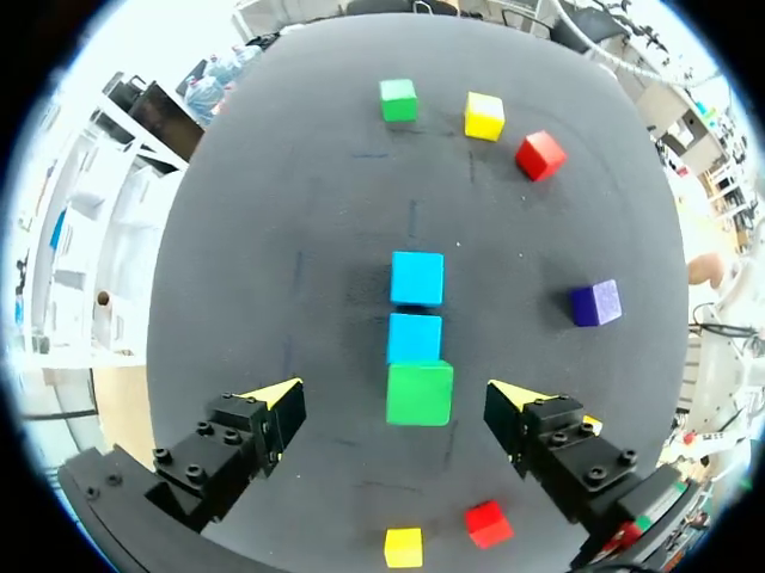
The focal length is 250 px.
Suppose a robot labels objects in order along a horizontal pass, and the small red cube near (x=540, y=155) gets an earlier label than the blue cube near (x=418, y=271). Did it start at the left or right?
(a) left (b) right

b

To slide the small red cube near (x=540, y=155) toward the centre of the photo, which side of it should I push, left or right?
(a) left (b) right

b

